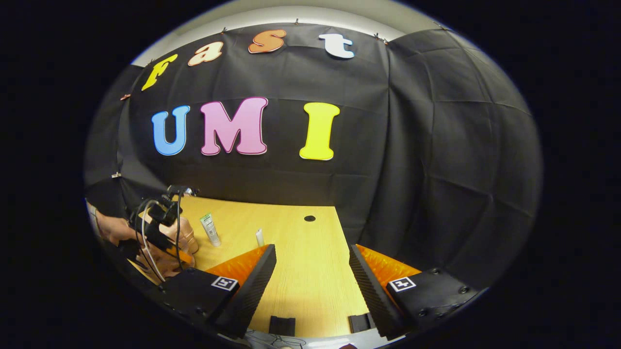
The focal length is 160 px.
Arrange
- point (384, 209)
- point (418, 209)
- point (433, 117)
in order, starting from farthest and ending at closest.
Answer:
1. point (384, 209)
2. point (418, 209)
3. point (433, 117)

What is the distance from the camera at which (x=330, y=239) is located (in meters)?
0.527

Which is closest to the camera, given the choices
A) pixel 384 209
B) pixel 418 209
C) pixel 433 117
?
pixel 433 117

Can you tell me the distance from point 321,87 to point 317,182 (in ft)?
1.666

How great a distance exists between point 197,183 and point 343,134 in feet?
2.717

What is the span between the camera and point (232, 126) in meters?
0.605

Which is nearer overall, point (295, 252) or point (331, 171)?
point (295, 252)

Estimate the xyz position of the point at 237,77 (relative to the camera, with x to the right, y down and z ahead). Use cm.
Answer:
(-34.2, -53.2, 51.7)

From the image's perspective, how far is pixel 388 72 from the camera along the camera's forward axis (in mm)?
575

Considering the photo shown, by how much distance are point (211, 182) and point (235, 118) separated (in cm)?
39.4

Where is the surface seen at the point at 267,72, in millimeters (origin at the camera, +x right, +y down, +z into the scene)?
(-200, -545, 532)

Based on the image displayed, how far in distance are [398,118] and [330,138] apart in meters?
0.374

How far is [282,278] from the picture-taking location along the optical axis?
0.337 metres

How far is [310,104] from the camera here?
613 millimetres

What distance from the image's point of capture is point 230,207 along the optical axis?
71.9 centimetres

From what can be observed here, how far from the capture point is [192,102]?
0.521 m

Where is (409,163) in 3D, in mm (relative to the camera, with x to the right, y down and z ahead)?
(468, -80, 634)

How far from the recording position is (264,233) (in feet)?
1.773

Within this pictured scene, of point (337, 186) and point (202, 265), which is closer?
point (202, 265)

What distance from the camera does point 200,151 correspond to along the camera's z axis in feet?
2.060

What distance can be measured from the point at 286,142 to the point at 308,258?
0.528 metres

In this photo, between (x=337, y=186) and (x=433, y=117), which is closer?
(x=433, y=117)

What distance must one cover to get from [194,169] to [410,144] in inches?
43.44
